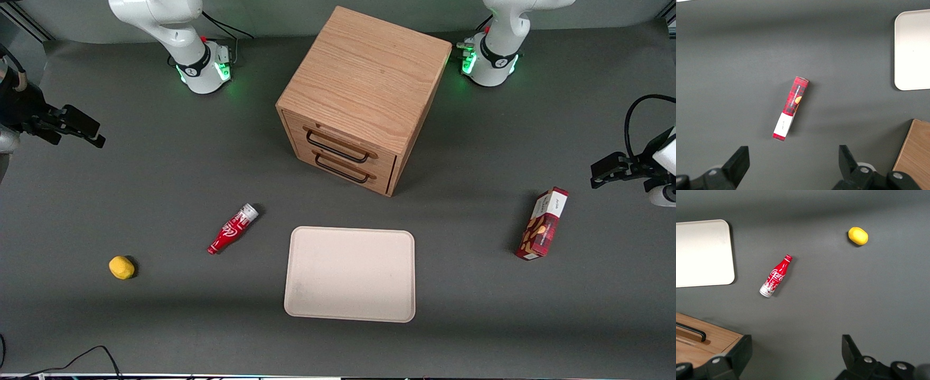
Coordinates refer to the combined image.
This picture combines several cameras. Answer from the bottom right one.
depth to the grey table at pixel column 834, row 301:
65cm
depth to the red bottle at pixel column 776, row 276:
60cm
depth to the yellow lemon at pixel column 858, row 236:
58cm
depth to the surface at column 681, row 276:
66cm
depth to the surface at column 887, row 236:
61cm
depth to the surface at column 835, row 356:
69cm
